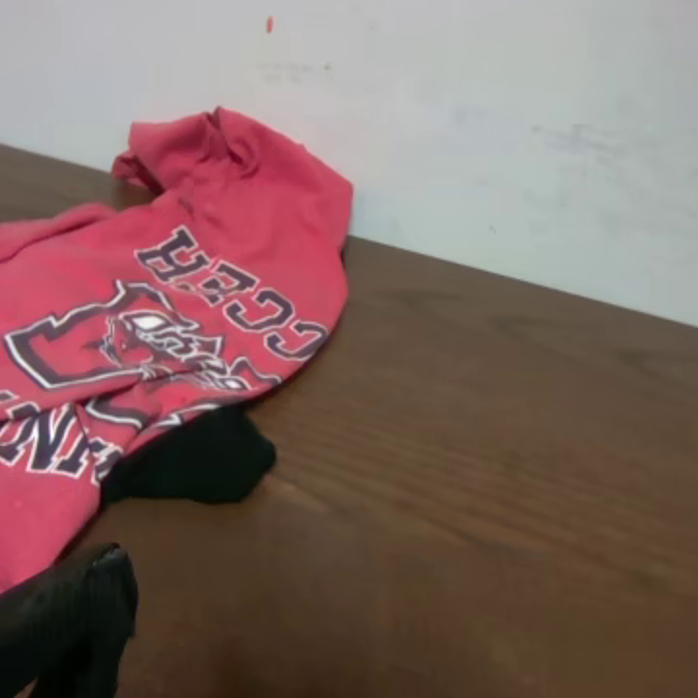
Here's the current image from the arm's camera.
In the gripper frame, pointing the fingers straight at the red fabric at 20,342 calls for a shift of 8.2 inches to the left and 2.5 inches down.
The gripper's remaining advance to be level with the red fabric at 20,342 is 8.5 inches.
